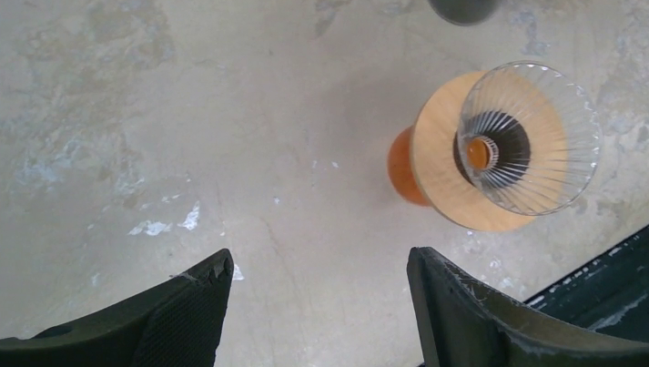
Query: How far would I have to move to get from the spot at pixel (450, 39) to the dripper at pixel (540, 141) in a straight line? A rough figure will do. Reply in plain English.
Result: Approximately 0.20 metres.
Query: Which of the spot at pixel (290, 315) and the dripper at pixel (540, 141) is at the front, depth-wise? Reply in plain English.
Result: The dripper at pixel (540, 141) is in front.
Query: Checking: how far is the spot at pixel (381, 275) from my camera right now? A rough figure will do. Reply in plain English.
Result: 0.41 metres from the camera.
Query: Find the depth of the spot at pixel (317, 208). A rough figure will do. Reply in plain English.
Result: Approximately 0.41 metres.
